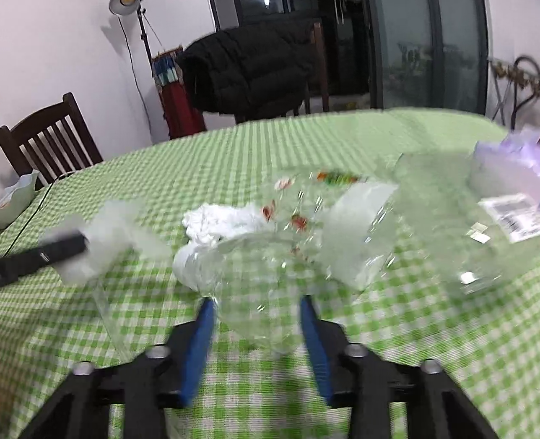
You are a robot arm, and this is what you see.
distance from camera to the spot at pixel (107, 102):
112.1 centimeters
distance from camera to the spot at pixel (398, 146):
32.9 centimeters
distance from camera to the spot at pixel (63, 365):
13.0 centimeters
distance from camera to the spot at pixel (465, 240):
17.8 centimeters
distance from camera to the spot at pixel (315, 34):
75.9 centimeters
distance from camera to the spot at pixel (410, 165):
28.2 centimeters
